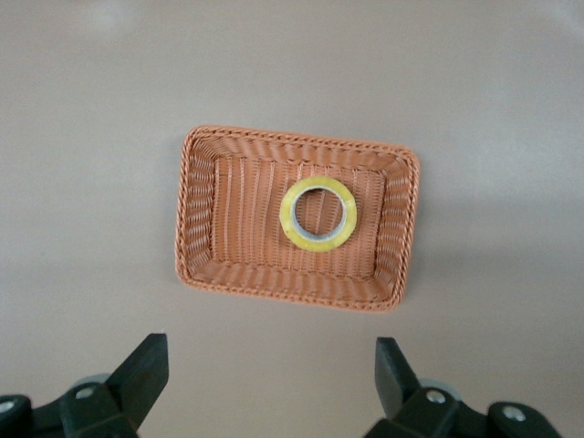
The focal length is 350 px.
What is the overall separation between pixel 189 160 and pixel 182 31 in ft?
0.712

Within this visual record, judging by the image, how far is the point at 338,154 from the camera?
1.718ft

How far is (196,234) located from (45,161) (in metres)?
0.295

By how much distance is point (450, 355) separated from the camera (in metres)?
0.580

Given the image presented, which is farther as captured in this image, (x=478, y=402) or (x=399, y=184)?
(x=478, y=402)

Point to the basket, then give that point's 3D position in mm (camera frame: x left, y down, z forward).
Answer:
(195, 219), at (154, -6, 548)

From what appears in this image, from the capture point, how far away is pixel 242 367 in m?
0.604

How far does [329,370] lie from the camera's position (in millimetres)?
595

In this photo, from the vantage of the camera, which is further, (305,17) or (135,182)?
(135,182)

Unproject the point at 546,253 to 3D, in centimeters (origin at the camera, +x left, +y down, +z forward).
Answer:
(-39.9, 4.8, 55.7)

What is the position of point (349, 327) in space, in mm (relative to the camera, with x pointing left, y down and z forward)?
(-91, 173, 587)

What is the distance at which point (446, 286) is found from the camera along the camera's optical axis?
57.1 centimetres

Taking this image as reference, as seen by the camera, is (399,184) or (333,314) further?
(333,314)

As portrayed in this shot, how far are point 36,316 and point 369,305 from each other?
57.4cm

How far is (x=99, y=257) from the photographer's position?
60.0cm

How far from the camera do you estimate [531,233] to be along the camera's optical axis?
0.555 m

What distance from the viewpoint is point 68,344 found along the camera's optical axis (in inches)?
24.34

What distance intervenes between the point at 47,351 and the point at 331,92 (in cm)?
66.2
